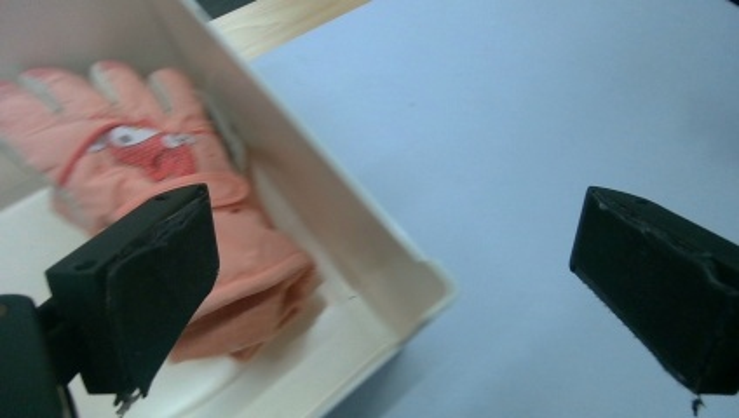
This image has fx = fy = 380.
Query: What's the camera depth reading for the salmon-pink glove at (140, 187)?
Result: 0.209 meters or so.
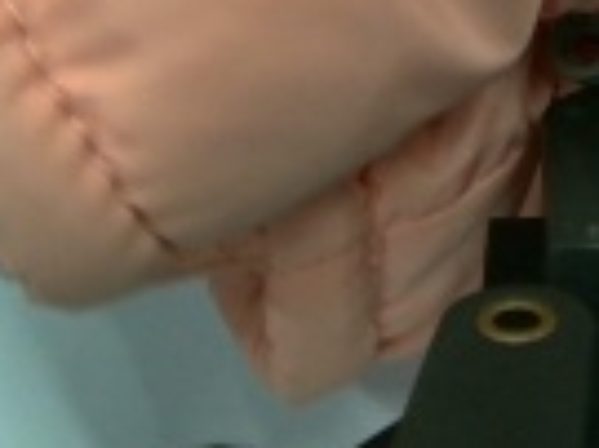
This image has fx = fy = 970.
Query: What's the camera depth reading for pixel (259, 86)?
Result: 0.092 meters or so.
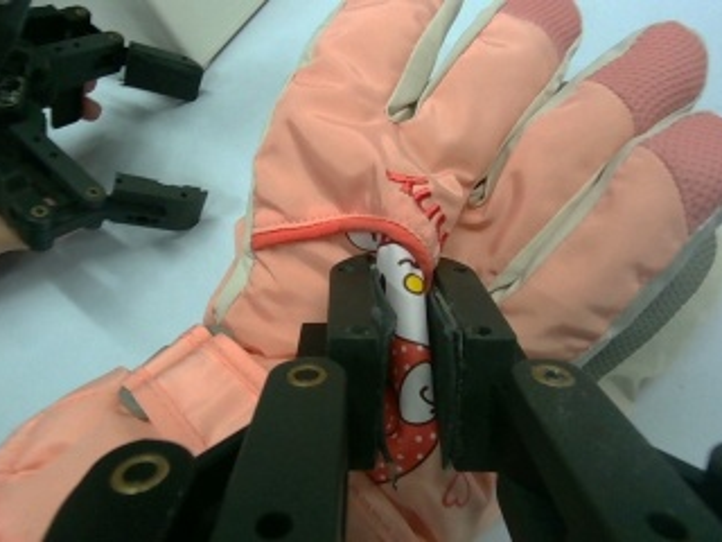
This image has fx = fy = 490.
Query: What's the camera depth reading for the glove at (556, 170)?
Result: 0.097 meters or so.
